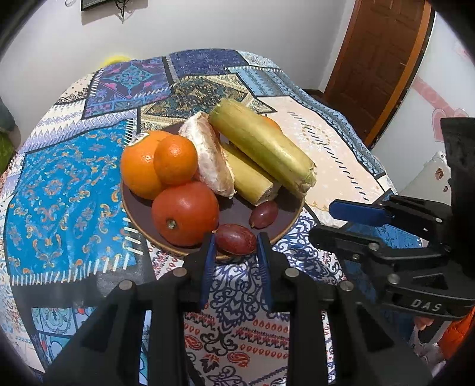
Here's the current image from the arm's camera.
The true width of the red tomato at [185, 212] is 4.8 centimetres.
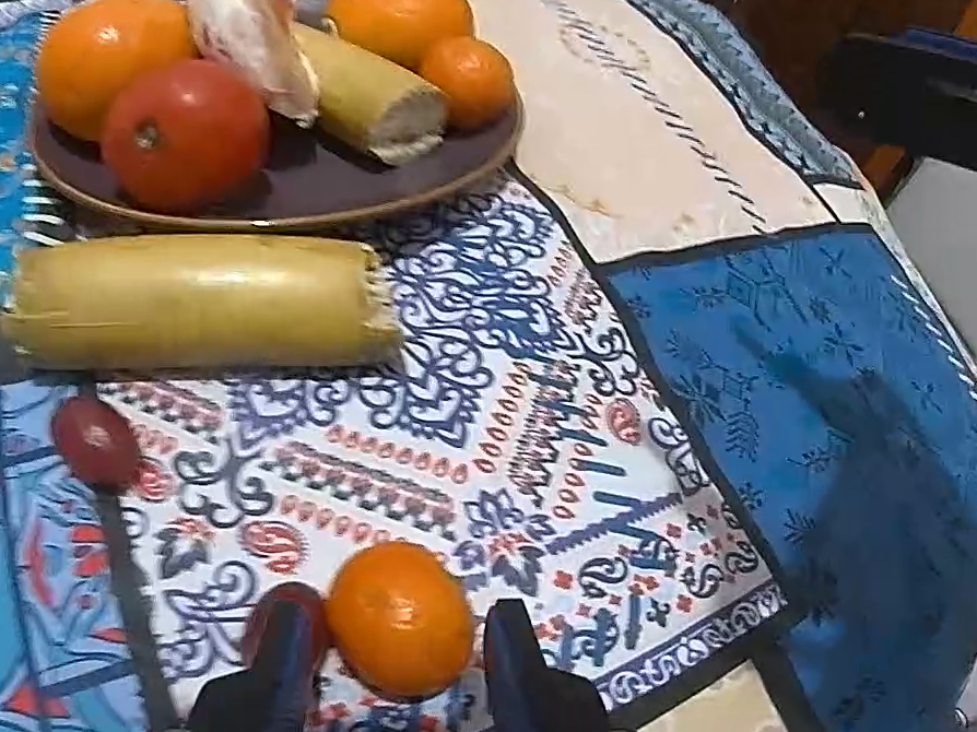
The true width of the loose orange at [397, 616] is 2.9 centimetres.
